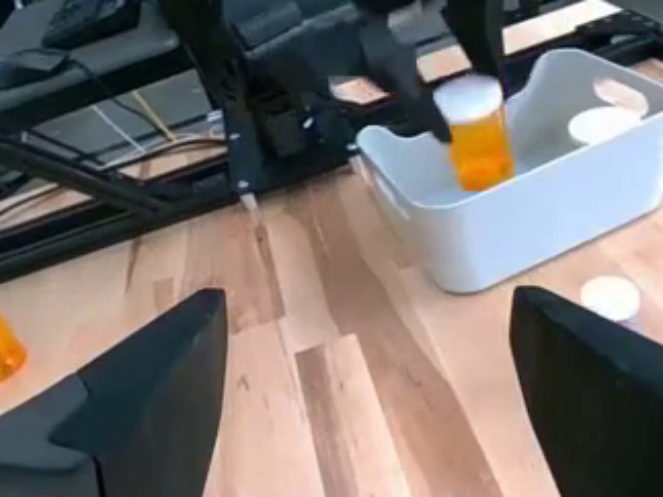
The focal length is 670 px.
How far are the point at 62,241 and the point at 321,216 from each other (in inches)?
10.02

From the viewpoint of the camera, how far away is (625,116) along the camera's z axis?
0.441m

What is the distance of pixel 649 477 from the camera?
0.072 meters

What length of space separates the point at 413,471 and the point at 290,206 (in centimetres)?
29.3

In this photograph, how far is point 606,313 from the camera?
0.335 meters

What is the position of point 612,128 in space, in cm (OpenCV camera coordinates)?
(18.5, -7.9, 43.6)

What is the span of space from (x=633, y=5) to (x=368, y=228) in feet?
8.787

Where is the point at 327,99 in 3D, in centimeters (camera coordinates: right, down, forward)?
(-0.4, -14.4, 63.3)

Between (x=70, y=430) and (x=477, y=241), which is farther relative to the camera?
(x=477, y=241)

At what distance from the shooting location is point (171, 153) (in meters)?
0.740

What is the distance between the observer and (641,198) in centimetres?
44.9

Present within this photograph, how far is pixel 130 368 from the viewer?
0.250 feet

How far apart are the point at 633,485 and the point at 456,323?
1.194 ft

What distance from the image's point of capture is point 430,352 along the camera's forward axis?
42.3cm

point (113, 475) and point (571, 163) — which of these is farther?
point (571, 163)

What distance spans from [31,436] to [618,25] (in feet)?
2.355

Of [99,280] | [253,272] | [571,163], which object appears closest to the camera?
[571,163]

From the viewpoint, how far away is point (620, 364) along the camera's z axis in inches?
3.04

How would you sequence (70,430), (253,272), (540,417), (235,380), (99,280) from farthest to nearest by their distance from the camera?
(99,280) > (253,272) > (235,380) > (540,417) > (70,430)

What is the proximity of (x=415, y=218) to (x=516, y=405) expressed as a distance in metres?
0.125

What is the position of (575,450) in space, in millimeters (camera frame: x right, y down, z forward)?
(31, 26, 87)

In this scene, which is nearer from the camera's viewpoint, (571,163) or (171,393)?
(171,393)

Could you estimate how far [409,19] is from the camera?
368 mm
